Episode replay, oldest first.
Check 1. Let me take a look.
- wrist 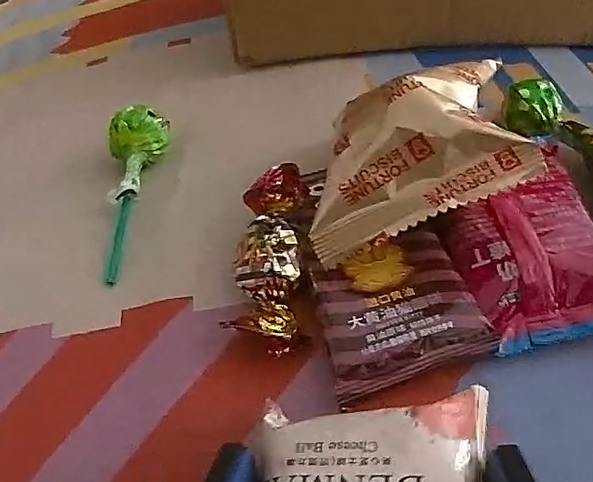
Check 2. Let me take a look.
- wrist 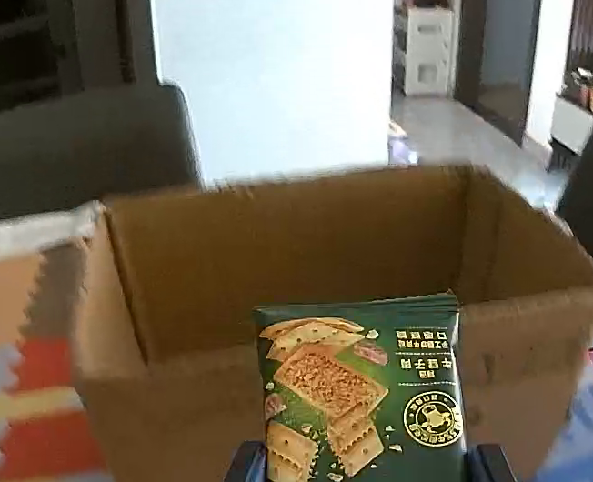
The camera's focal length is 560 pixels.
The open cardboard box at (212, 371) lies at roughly 196 mm from the camera.
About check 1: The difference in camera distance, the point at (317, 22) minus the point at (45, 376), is 86 mm.
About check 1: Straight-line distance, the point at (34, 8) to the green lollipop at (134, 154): 309 mm.
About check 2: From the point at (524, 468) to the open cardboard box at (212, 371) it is 200 mm.
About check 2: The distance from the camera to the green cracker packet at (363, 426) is 117 mm.
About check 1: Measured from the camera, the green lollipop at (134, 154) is 214 mm away.
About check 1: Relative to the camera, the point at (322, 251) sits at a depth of 160 mm.
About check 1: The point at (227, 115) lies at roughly 245 mm from the camera.
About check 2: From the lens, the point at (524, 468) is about 282 mm away.
